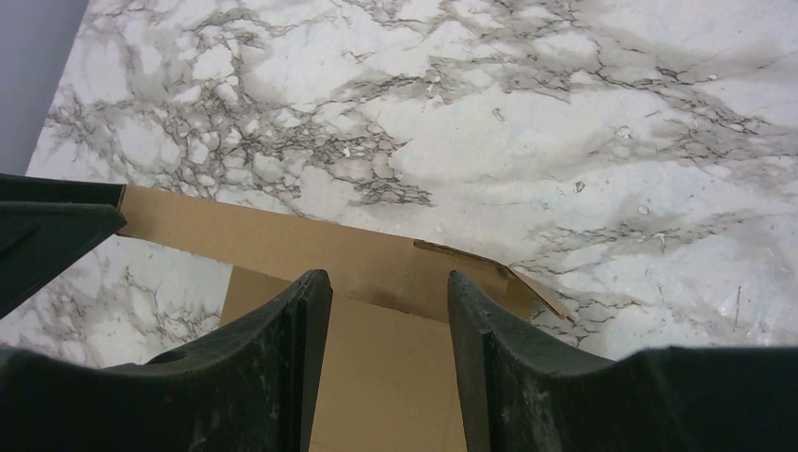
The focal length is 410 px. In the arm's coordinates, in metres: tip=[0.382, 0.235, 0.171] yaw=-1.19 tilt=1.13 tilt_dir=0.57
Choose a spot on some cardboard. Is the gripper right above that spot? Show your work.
Cardboard: at (389, 402)
Where the gripper would land: (404, 283)
Gap right in the picture ≈ -0.067 m
Gap up in the picture ≈ -0.074 m
Picture right, in the arm's axes = (cos(yaw), sin(yaw)) = (cos(-1.19), sin(-1.19)) = (0.372, -0.928)
Picture up, in the arm's axes = (-sin(yaw), cos(yaw)) = (0.928, 0.372)
Move = gap right × picture right + gap up × picture up = -0.067 × (0.372, -0.928) + (-0.074) × (0.928, 0.372) = (-0.094, 0.035) m
Goal = tip + move = (0.382, 0.235) + (-0.094, 0.035) = (0.288, 0.270) m
Length of the move = √((-0.094)² + 0.035²) = 0.100 m
Lined up (within 0.02 m)? 0.100 ≥ 0.02, so no
